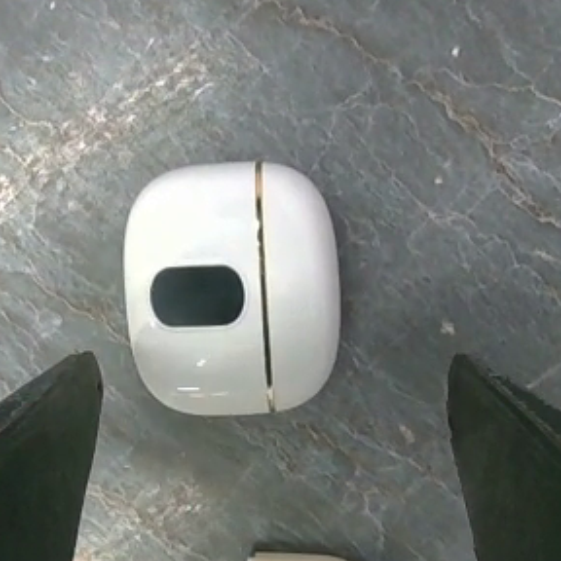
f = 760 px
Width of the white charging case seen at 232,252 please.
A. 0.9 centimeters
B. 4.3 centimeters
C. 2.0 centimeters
B. 4.3 centimeters
